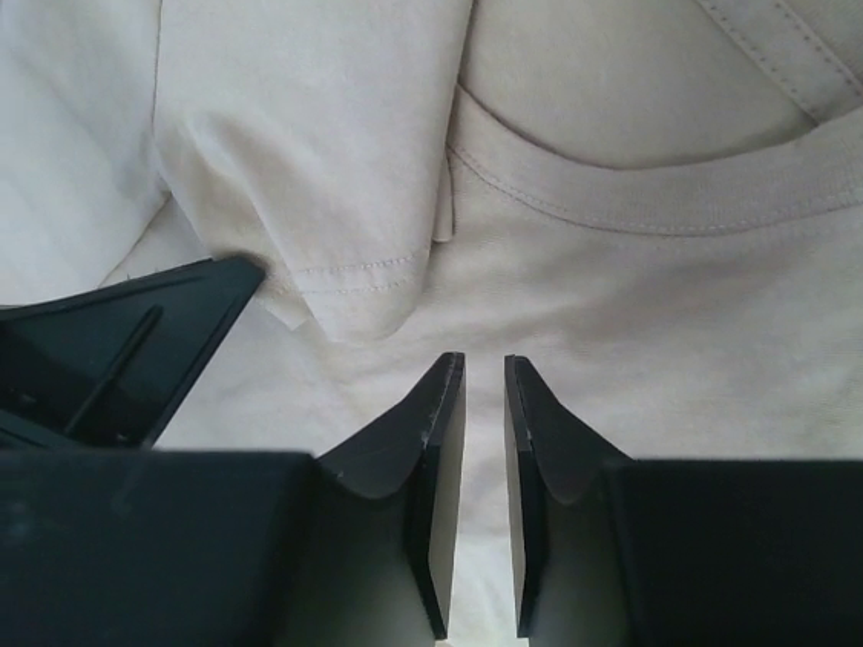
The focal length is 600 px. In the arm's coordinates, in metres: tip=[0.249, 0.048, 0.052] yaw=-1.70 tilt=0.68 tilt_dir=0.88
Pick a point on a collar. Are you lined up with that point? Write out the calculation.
Collar: at (721, 203)
Spot straight below the gripper: (558, 299)
Offset right in the picture ≈ 0.040 m
Offset up in the picture ≈ 0.041 m
Picture right, in the arm's axes = (cos(yaw), sin(yaw)) = (cos(-1.70), sin(-1.70)) = (-0.129, -0.992)
Picture up, in the arm's axes = (-sin(yaw), cos(yaw)) = (0.992, -0.129)
Move = offset right · picture right + offset up · picture up = 0.040 · (-0.129, -0.992) + 0.041 · (0.992, -0.129) = (0.036, -0.045) m
New position = tip + move = (0.249, 0.048) + (0.036, -0.045) = (0.285, 0.003) m
Length of the move = √(0.036² + (-0.045)²) = 0.058 m
Lined up (within 0.02 m)? 0.058 ≥ 0.02, so no
